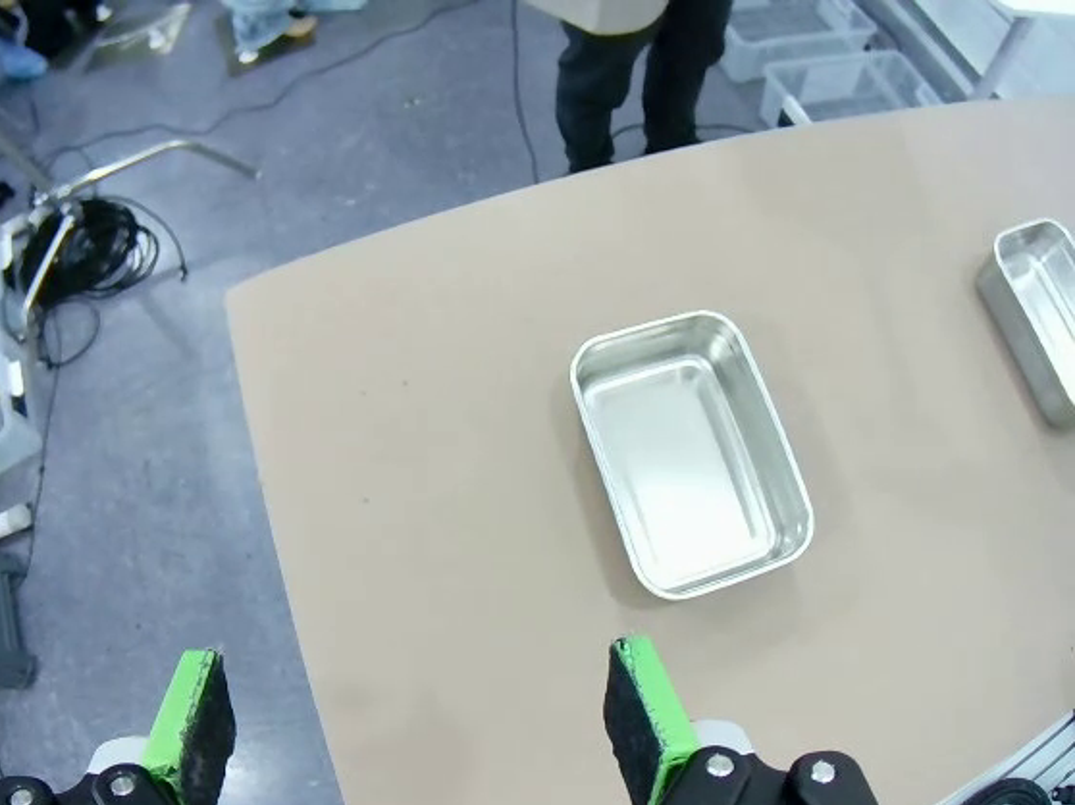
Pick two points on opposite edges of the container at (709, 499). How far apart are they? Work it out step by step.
Actual span ≈ 19.1 cm
Edges: (650, 324), (735, 579)
Span in pixels = √((735 - 650)² + (579 - 324)²) = 269 px
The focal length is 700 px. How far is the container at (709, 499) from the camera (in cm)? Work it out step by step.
Depth = focal length · actual span / span in pixels = 700 · 19.1 / 269 = 49.7 cm
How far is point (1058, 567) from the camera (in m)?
0.436
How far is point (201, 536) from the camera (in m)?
1.442
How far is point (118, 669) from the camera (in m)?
1.388
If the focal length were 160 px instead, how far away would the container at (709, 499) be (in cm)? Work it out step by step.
Depth = focal length · actual span / span in pixels = 160 · 19.1 / 269 = 11.4 cm
